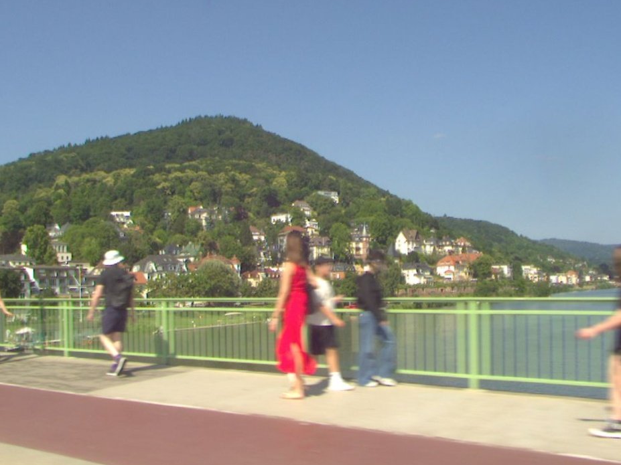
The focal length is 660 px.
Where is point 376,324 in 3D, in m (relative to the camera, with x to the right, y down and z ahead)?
(0.78, 1.07, 7.96)

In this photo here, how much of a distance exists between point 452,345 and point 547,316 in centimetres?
114

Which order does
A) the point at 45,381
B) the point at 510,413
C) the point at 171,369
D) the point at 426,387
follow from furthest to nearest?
1. the point at 171,369
2. the point at 45,381
3. the point at 426,387
4. the point at 510,413

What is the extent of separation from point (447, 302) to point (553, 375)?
1399mm

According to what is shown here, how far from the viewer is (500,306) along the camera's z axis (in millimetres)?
7793

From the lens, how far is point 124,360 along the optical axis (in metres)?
9.02

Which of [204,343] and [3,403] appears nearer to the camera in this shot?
[3,403]

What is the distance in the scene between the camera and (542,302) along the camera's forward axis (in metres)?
7.44

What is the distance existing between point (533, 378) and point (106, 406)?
477 cm

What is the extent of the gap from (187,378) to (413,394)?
324cm

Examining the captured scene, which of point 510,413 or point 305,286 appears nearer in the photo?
point 510,413

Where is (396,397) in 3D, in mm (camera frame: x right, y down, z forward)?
(975, 1815, 7468)

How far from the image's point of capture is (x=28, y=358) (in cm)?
1161

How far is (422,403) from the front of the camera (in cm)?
704

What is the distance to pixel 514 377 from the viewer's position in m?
7.51

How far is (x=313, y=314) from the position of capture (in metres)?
7.66

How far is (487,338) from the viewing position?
775cm

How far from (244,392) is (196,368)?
2405mm

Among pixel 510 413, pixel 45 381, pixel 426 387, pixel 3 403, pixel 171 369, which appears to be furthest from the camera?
pixel 171 369

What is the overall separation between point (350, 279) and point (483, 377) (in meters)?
1.91

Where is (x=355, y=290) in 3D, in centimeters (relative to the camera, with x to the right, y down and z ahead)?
(53, 68, 804)

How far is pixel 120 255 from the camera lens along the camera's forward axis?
31.1 ft

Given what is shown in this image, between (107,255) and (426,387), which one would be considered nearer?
(426,387)
